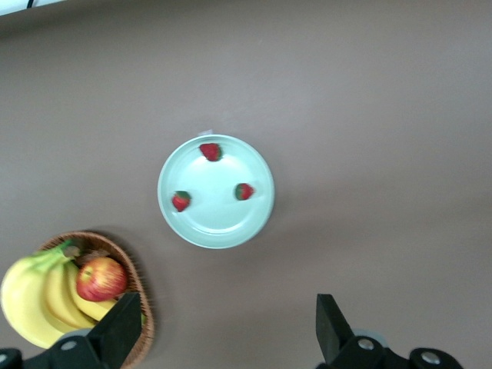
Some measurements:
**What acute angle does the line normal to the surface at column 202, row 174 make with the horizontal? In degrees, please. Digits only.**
88

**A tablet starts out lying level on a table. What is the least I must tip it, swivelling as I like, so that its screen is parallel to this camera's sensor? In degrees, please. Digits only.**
6

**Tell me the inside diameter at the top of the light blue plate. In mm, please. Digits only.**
189

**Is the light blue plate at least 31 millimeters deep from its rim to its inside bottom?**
No.

